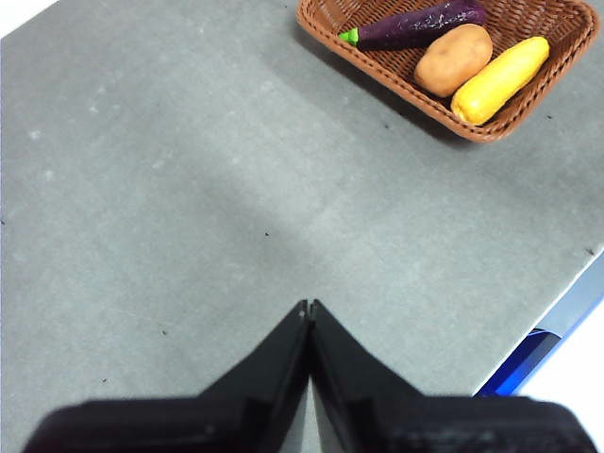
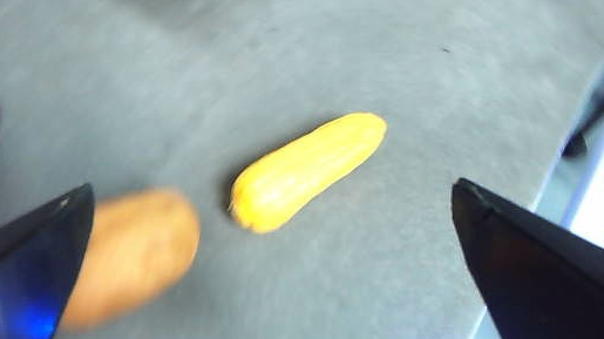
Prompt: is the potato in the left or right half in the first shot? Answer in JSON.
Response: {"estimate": "right"}

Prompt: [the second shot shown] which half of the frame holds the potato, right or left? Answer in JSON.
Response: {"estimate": "left"}

